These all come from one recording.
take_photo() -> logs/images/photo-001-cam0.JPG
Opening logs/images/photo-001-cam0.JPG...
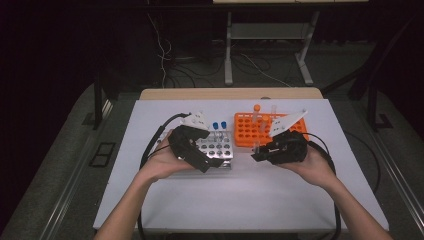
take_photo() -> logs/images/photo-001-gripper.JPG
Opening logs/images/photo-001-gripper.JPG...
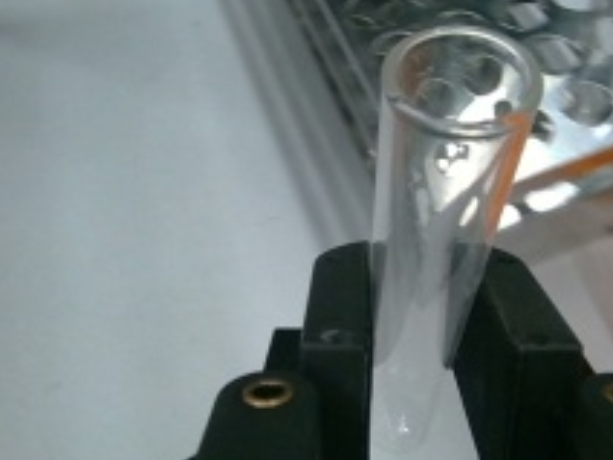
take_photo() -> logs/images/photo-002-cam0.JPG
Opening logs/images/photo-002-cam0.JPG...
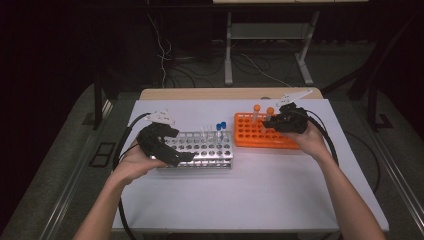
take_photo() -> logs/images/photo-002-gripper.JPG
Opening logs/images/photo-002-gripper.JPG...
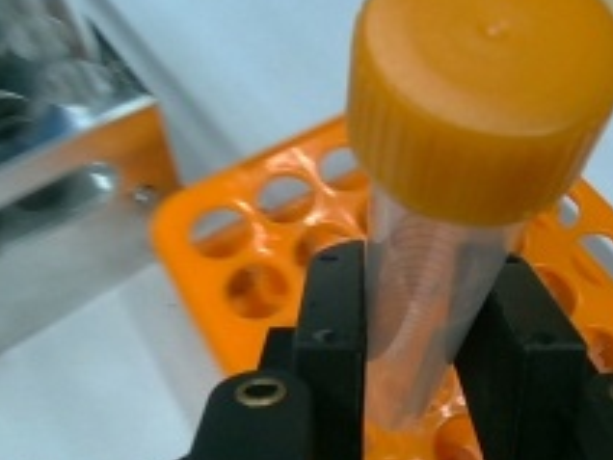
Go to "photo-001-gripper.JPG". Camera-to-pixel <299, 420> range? 6.5cm
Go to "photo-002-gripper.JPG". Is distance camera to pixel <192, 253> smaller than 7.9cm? no
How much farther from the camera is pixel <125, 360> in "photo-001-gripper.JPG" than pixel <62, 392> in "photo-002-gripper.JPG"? 4.2cm
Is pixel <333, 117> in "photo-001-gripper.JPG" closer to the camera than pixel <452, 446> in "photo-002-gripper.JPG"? no
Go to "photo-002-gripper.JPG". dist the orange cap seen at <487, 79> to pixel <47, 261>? 18.8cm
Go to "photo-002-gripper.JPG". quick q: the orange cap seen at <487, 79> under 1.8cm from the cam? no
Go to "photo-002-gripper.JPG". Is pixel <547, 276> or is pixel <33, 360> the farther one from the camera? pixel <33, 360>
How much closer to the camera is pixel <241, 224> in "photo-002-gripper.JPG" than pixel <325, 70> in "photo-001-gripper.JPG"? 11.4cm
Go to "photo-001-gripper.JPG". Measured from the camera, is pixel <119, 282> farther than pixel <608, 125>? yes
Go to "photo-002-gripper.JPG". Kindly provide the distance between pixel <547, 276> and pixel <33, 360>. 17.0cm
